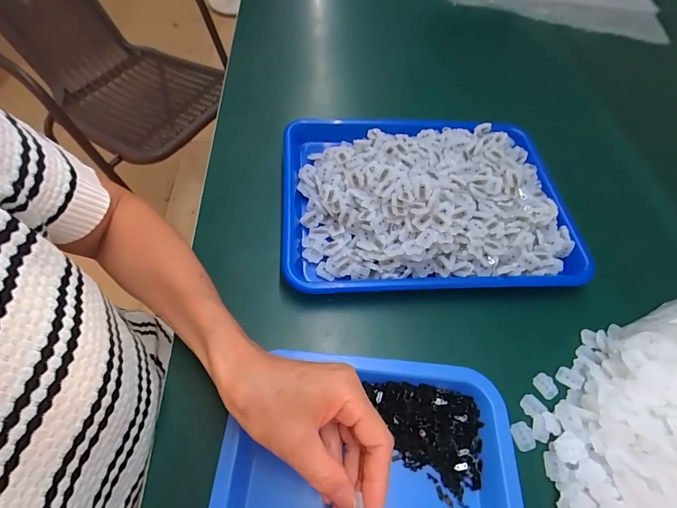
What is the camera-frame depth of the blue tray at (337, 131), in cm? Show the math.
Edge pixels: (280, 259), (594, 261)
True span across the line of sight ≈ 36.4 cm
Span in the image = √((594 − 280)² + (261 − 259)²) = 314 px
Focal length ≈ 350 px
Distance = focal length × true span ÷ span in the image = 350 × 36.4 ÷ 314 = 40.6 cm
